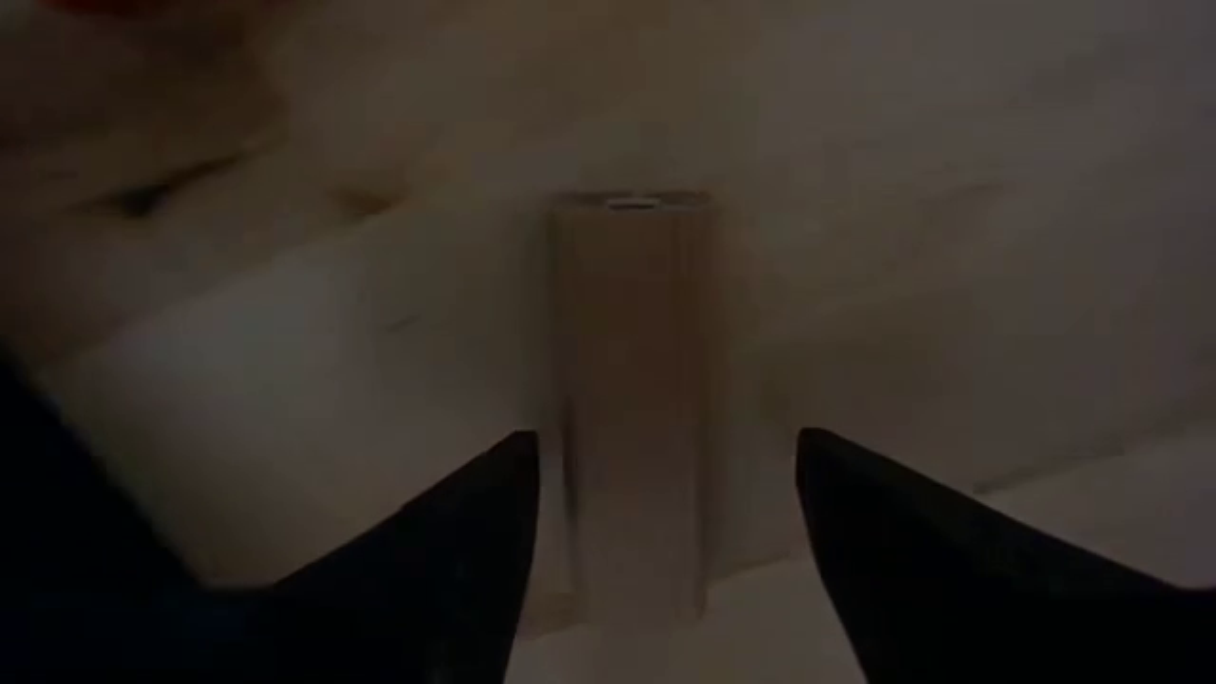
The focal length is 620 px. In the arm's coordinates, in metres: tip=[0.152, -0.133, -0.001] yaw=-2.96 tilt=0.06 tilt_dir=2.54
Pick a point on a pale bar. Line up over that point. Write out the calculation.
Pale bar: at (633, 398)
Going straight down, the gripper lands at: (665, 439)
Gap right in the image ~ -0.006 m
Gap up in the image ~ 0.008 m
Image right, in the arm's axes = (cos(yaw), sin(yaw)) = (cos(-2.96), sin(-2.96)) = (-0.984, -0.181)
Image up, in the arm's axes = (-sin(yaw), cos(yaw)) = (0.181, -0.984)
Move = gap right * image right + gap up * image up = -0.006 * (-0.984, -0.181) + 0.008 * (0.181, -0.984) = (0.007, -0.007) m
Goal = tip + move = (0.152, -0.133) + (0.007, -0.007) = (0.159, -0.140) m
Distance to move = sqrt(0.007**2 + (-0.007)**2) = 0.010 m
Lined up to begin with (within 0.02 m)? 0.010 < 0.02, so yes
